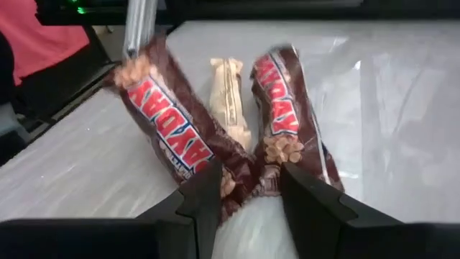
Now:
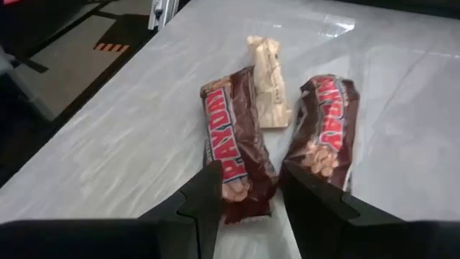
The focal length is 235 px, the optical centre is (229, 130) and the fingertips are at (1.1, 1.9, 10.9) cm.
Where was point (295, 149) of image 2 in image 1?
[259, 148]
